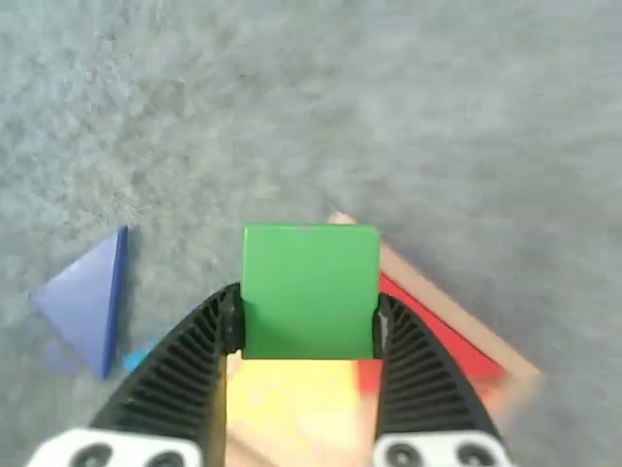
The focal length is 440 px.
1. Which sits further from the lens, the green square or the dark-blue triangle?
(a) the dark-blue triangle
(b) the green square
(a)
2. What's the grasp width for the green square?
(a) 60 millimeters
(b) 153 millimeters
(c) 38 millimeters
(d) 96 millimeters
(c)
